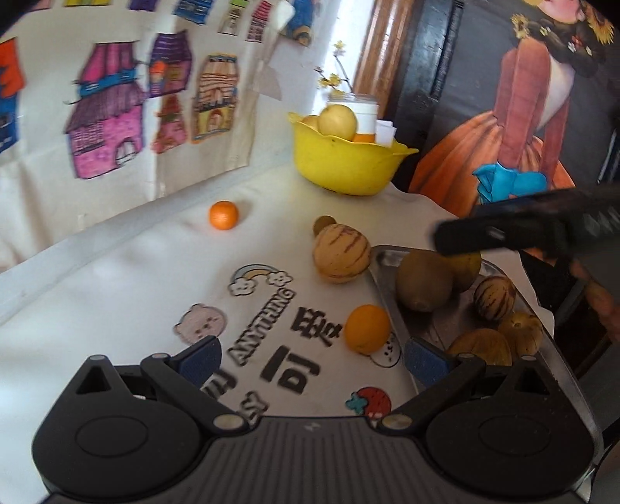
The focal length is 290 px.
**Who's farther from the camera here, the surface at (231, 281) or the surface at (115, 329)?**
the surface at (231, 281)

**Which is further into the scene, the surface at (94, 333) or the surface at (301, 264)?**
the surface at (301, 264)

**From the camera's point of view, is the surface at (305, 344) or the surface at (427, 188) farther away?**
the surface at (427, 188)

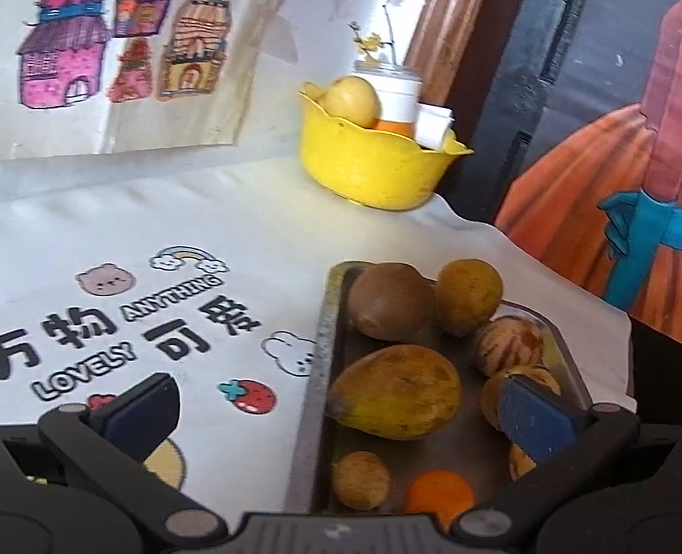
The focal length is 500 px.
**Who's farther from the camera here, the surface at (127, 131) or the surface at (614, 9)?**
the surface at (614, 9)

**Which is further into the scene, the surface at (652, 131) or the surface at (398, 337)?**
the surface at (652, 131)

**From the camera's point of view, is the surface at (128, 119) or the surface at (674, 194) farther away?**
the surface at (674, 194)

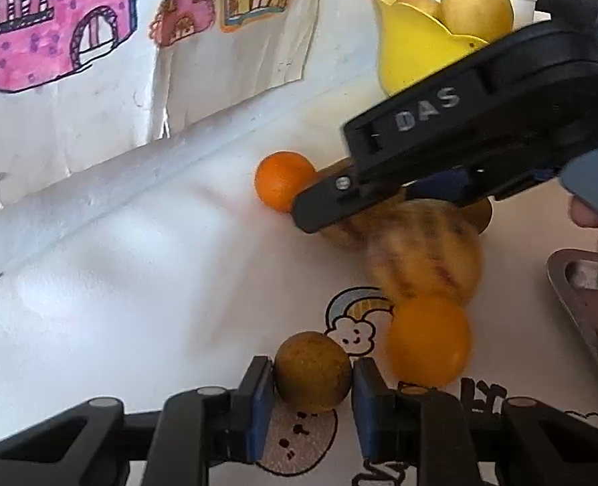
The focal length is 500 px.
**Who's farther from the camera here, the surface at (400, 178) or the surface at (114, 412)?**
the surface at (400, 178)

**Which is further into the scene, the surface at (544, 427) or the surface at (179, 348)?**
the surface at (179, 348)

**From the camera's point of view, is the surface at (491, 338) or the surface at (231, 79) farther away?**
the surface at (231, 79)

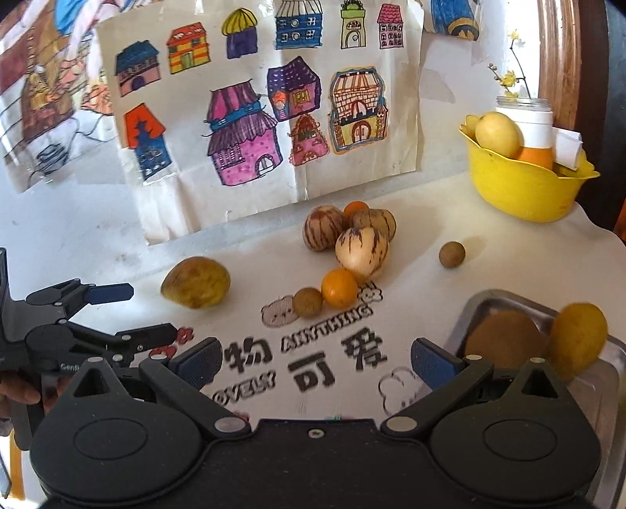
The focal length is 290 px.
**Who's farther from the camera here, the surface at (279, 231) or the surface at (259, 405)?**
the surface at (279, 231)

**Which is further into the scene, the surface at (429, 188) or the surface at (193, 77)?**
the surface at (429, 188)

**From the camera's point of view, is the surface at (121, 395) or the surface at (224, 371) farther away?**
the surface at (224, 371)

